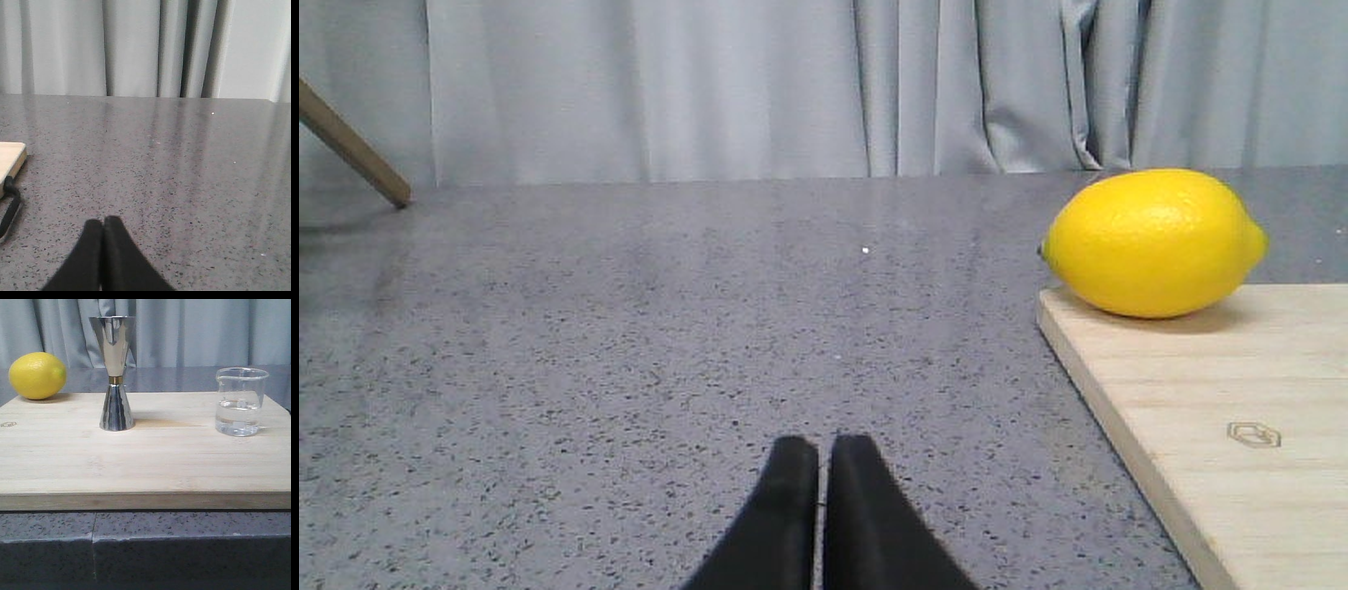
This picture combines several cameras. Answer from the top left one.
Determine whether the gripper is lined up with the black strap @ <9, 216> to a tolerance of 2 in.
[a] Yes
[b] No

b

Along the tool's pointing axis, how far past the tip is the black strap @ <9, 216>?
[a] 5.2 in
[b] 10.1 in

a

